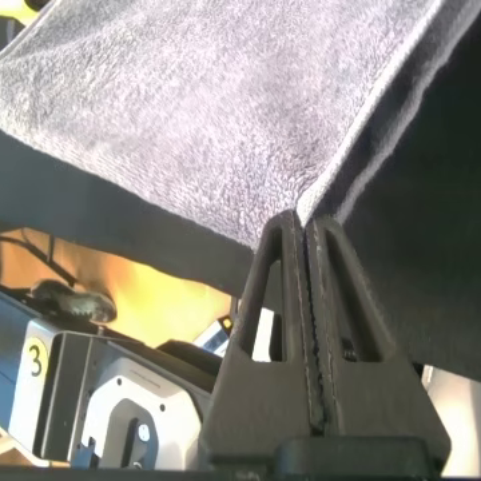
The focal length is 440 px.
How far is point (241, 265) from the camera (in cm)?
34.8
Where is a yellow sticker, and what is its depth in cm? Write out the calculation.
Position in the image: (34, 346)
Endpoints: (36, 337), (36, 377)
Apparent span = 377 − 337 = 40 px
True span ≈ 4.3 cm
Distance from the camera = focal length × true span ÷ apparent span = 440 × 4.3 ÷ 40 = 47.3 cm
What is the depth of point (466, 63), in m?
0.240
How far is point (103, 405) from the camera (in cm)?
43.7
